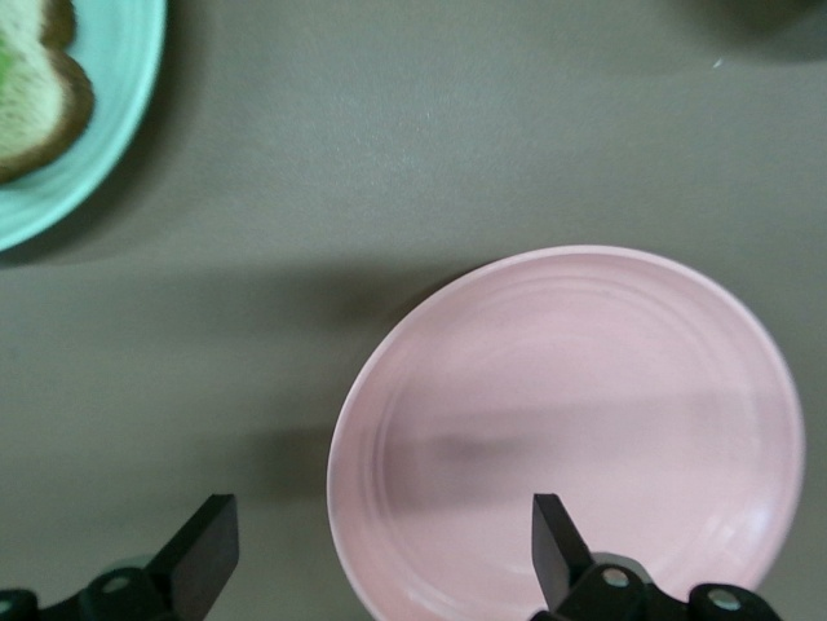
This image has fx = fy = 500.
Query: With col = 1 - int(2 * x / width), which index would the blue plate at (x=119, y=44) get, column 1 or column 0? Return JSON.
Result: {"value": "column 1"}
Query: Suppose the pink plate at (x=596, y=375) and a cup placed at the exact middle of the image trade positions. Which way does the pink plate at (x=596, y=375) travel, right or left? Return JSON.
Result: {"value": "left"}
